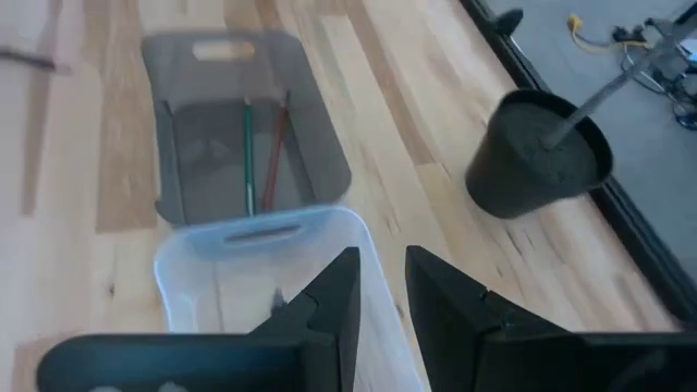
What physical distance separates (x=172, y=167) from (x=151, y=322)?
141 mm

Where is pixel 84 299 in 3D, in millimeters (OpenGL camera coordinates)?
(-199, -77, -262)

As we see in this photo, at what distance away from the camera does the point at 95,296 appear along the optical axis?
26.5 cm

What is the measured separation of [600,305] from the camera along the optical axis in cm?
36.7

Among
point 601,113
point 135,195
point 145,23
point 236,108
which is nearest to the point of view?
point 135,195

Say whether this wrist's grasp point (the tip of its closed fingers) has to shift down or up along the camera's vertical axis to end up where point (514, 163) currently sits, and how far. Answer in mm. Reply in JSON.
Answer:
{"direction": "up", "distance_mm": 49}

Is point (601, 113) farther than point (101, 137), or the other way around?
point (601, 113)

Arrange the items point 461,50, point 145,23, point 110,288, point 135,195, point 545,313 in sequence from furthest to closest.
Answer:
1. point 461,50
2. point 145,23
3. point 545,313
4. point 135,195
5. point 110,288

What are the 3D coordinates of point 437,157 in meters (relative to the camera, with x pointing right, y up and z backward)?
(0.104, 0.048, -0.420)

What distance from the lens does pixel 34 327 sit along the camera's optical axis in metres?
0.247

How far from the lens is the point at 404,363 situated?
29.4 cm

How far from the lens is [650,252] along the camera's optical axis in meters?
0.398

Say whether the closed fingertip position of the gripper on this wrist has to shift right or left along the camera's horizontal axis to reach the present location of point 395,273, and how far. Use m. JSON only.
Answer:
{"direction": "right", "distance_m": 0.033}

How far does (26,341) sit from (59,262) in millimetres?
57

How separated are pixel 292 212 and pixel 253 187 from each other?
0.105 meters

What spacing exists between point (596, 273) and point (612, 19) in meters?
3.411

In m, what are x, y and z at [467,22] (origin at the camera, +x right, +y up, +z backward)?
(0.200, 0.296, -0.593)

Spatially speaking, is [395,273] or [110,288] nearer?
[110,288]

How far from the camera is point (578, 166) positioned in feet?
1.116

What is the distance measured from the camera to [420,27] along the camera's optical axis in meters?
0.552

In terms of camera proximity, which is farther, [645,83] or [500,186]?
[645,83]

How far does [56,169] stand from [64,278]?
0.340 feet

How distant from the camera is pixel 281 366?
3.6 centimetres

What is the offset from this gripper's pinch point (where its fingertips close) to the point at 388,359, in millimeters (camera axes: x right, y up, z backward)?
(22, -116, -183)

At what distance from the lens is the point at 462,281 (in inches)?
3.13

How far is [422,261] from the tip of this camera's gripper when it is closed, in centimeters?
1.7

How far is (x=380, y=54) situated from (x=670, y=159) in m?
2.422
